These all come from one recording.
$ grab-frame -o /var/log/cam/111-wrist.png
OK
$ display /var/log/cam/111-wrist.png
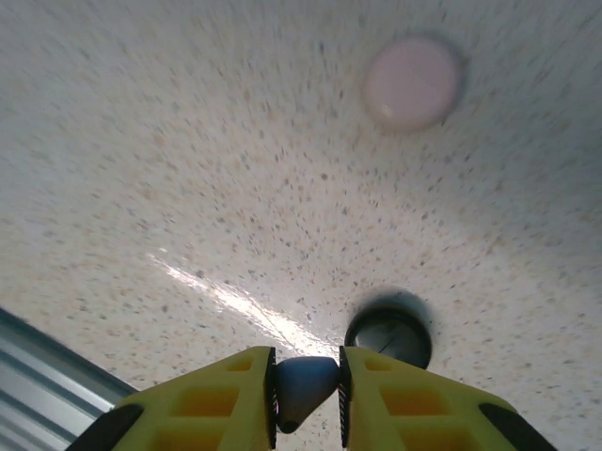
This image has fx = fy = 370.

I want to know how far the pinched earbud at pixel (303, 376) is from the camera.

8.6 centimetres

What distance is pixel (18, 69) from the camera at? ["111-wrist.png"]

24.7 centimetres

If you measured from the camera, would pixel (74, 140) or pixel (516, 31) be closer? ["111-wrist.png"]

Pixel (516, 31)

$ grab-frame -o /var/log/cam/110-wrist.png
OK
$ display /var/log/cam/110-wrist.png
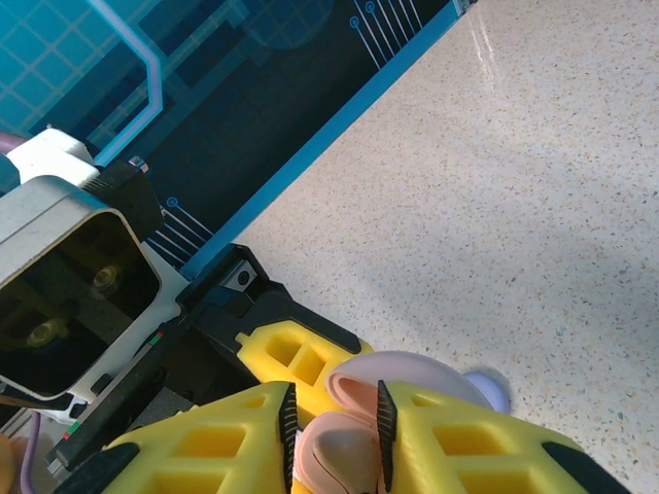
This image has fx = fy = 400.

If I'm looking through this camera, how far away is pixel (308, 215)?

59.8 centimetres

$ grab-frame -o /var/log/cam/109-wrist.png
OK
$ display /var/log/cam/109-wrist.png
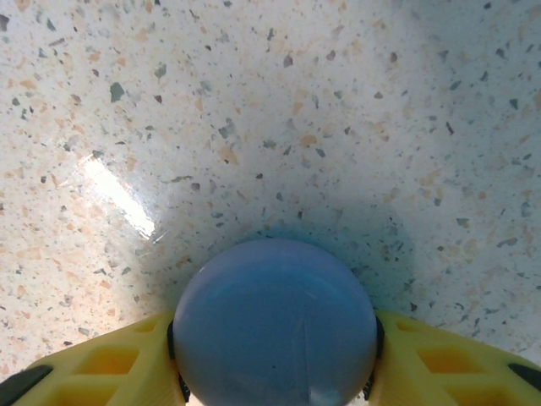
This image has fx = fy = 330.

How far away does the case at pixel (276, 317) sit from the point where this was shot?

7.2 centimetres

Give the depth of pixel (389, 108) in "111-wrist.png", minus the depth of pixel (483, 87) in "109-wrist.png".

12.7 centimetres

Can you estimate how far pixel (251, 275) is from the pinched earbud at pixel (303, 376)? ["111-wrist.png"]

15.0 centimetres

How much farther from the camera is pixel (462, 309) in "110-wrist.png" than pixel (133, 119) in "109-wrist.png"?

31.3 centimetres

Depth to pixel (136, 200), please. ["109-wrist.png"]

8.4 centimetres

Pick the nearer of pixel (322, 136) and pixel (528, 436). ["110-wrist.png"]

Pixel (528, 436)

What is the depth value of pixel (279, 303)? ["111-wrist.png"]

23.1 centimetres

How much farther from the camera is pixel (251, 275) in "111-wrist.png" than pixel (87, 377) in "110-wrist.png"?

10.4 centimetres

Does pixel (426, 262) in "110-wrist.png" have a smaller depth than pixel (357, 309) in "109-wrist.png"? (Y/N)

N

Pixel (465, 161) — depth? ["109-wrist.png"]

7.9 centimetres

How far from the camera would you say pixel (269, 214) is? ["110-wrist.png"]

65.4 centimetres

